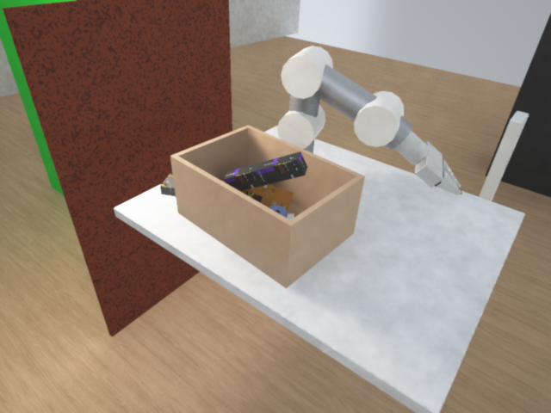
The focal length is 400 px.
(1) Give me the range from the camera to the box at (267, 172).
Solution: About 91.1cm.
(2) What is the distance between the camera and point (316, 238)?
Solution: About 85.2cm.
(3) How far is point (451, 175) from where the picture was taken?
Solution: About 99.4cm.
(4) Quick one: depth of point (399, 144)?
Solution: About 94.8cm.
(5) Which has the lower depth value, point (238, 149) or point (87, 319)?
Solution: Point (238, 149).
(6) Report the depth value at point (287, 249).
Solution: About 78.2cm.
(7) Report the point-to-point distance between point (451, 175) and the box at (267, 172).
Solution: About 46.7cm.
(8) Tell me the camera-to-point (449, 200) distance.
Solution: About 114.3cm.
